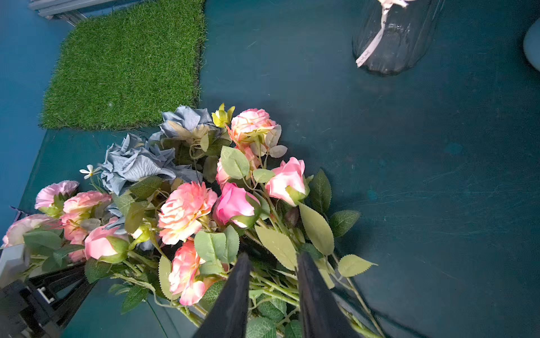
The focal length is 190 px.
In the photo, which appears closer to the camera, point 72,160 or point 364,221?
point 364,221

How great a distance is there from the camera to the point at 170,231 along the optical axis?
216 millimetres

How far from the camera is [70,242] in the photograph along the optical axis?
30.2 centimetres

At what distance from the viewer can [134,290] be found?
0.302 meters

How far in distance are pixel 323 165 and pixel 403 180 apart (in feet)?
0.357

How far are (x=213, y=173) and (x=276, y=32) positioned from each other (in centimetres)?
28.9

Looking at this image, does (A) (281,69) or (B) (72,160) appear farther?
(B) (72,160)

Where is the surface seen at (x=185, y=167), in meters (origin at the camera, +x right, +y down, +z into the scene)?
(-0.144, 0.013, 0.323)

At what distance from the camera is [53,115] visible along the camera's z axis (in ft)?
1.665

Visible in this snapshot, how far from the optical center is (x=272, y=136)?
11.87 inches

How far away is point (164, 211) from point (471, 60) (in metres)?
0.460

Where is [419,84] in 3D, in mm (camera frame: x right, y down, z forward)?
(226, -105, 286)

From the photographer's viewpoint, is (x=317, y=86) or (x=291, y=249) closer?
(x=291, y=249)

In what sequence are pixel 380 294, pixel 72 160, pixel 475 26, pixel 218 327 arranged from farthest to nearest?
pixel 72 160, pixel 475 26, pixel 380 294, pixel 218 327

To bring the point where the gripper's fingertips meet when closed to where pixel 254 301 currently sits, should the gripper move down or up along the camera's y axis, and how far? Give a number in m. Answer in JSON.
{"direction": "down", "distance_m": 0.110}

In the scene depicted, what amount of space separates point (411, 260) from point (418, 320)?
0.199 ft

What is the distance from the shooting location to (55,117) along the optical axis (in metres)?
0.504

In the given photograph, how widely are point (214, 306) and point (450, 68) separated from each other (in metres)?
0.398

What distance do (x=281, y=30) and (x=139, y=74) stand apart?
34.5 centimetres

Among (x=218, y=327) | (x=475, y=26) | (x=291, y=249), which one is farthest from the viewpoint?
(x=475, y=26)

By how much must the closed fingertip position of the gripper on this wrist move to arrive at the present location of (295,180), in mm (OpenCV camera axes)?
(30, -25, 163)

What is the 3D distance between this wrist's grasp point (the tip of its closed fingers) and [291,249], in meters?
0.125

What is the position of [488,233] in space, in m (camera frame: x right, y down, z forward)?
(0.262, 0.083, 0.226)

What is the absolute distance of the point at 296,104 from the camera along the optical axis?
1.091 ft

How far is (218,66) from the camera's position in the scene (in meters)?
0.401

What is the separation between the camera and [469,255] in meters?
0.226

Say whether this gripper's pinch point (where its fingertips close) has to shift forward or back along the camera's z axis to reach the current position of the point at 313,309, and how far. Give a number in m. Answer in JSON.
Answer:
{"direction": "back", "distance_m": 0.027}
